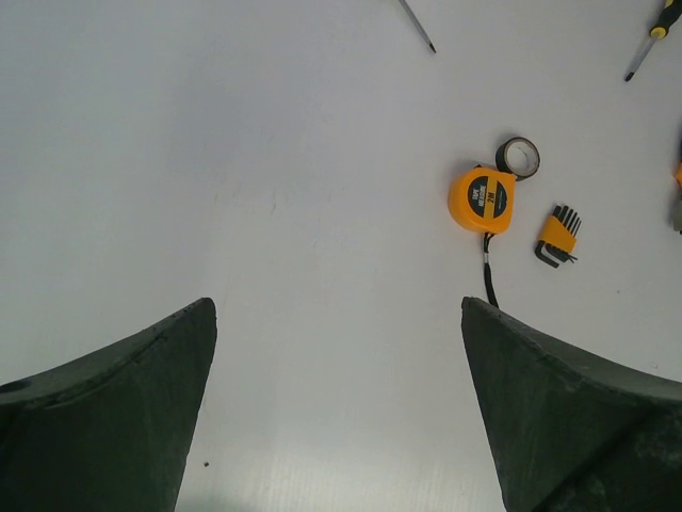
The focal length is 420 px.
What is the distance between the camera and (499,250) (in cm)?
39.8

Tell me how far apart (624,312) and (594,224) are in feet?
0.308

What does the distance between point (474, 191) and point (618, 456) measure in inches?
13.21

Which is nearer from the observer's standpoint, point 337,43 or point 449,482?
point 449,482

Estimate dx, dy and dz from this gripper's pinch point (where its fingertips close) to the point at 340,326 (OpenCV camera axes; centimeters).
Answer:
(-0.1, 4.1, 20.7)

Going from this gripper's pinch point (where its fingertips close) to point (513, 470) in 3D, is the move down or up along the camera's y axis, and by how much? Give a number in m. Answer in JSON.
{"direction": "down", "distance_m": 0.036}

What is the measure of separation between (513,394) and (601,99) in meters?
0.468

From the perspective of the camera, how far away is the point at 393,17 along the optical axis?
0.409 metres

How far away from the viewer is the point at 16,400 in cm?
6.4

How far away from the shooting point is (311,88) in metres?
0.380

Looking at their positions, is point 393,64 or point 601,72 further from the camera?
point 601,72

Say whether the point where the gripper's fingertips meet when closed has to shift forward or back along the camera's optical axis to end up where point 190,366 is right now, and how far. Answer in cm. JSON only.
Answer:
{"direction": "back", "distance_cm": 2.6}

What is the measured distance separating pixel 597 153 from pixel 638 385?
447 millimetres

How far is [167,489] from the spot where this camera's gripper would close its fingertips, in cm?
7.4

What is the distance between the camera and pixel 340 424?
345 millimetres

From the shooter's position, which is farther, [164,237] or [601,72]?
[601,72]

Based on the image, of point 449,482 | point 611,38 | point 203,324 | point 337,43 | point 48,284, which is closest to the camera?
point 203,324

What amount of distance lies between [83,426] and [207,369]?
0.219 ft

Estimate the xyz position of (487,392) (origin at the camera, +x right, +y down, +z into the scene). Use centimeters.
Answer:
(4.3, 4.0, 12.3)

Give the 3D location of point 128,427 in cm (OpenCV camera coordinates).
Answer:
(-4.6, 3.7, 8.8)

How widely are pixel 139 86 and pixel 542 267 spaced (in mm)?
404

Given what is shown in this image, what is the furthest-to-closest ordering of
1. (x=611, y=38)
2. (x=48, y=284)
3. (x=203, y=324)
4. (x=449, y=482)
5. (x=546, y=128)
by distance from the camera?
(x=611, y=38) → (x=546, y=128) → (x=449, y=482) → (x=48, y=284) → (x=203, y=324)

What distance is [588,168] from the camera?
0.433 meters

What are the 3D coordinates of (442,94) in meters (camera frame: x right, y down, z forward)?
(0.098, -0.160, 0.409)

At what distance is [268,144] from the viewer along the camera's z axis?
364 millimetres

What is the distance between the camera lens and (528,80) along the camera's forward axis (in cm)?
43.3

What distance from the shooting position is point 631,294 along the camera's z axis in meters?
0.422
